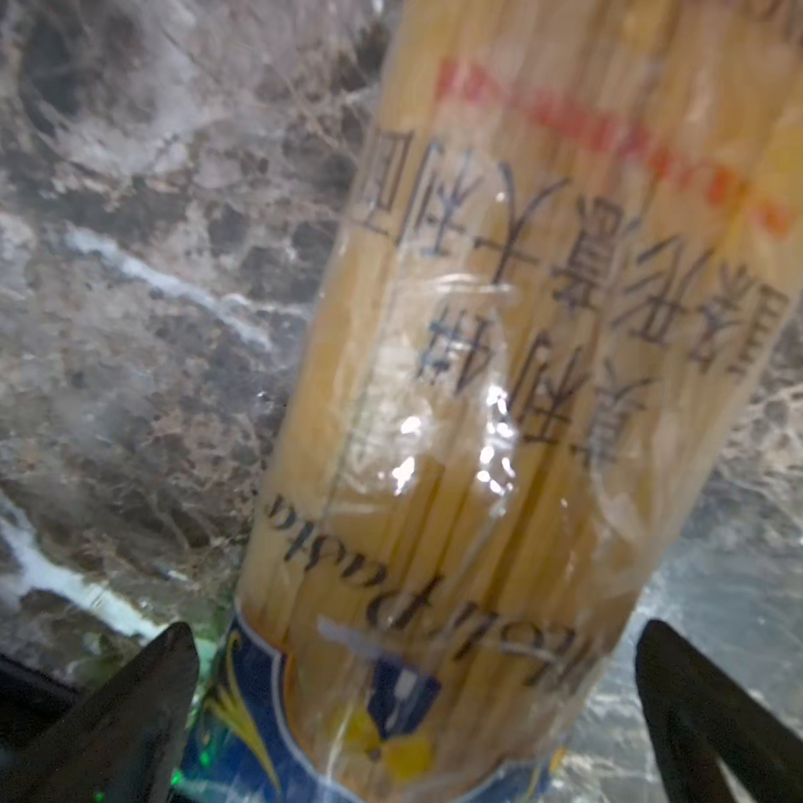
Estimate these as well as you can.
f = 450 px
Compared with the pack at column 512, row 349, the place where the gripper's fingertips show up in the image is lower.
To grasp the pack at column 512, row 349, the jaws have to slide right.
